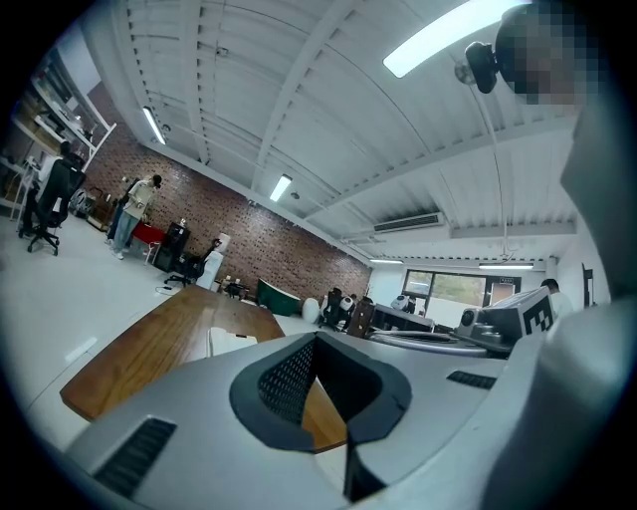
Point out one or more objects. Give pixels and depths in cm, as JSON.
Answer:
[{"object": "telephone", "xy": [231, 340], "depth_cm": 34.3}]

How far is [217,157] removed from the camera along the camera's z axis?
257.1 centimetres

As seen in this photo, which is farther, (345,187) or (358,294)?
(358,294)

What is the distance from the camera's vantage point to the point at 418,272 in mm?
4146

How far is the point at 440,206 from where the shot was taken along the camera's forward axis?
6.259 feet

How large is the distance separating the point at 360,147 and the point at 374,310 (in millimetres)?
2032

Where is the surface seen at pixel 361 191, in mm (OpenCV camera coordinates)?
(697, -964, 2203)

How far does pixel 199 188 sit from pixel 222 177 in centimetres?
61.1

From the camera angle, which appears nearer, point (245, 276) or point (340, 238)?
point (245, 276)

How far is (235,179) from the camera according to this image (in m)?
3.271

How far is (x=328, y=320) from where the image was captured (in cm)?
371.4

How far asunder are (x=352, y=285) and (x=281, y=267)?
248.4 centimetres

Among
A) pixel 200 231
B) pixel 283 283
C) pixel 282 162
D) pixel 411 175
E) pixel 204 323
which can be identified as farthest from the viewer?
pixel 283 283

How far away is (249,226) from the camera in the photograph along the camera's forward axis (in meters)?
3.409

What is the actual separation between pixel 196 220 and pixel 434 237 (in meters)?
4.857

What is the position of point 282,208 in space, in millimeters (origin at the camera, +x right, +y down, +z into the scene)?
(-922, -1168, 3787)

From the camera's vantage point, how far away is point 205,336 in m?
0.405

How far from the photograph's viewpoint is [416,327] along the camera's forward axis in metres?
1.368
